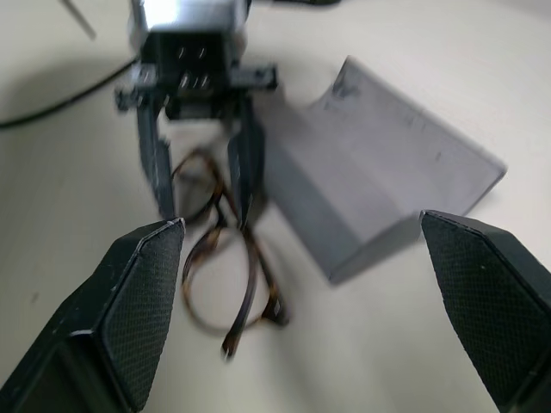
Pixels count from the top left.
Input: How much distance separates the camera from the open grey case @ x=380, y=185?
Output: approx. 21.9 cm
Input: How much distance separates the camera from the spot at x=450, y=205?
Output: approx. 20.4 cm
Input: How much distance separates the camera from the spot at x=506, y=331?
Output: approx. 6.6 cm
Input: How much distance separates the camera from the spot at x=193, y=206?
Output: approx. 21.3 cm
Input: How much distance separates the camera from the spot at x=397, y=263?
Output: approx. 18.5 cm
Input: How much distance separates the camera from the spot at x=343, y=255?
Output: approx. 16.2 cm
